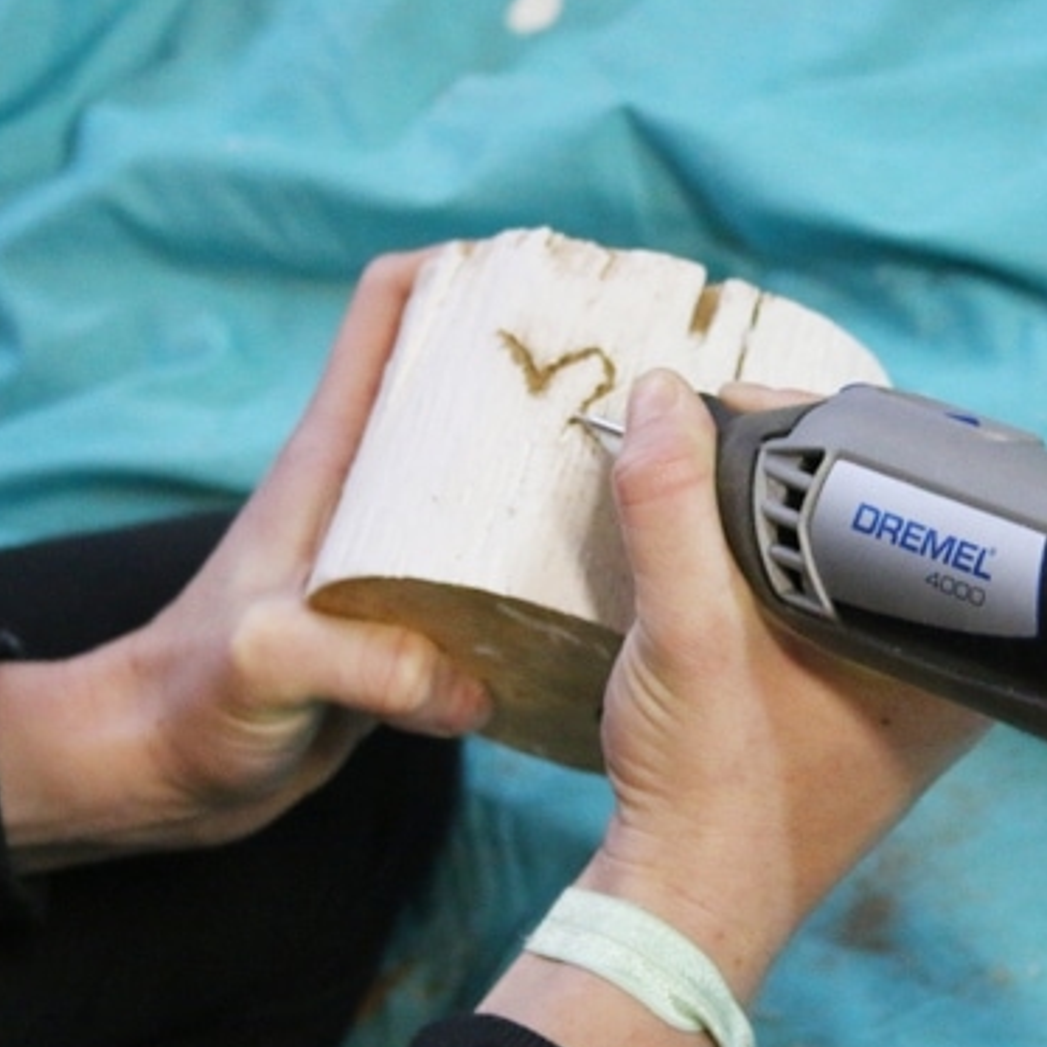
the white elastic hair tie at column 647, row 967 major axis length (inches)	2.2
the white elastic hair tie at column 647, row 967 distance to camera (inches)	26.2
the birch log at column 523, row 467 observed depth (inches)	28.8
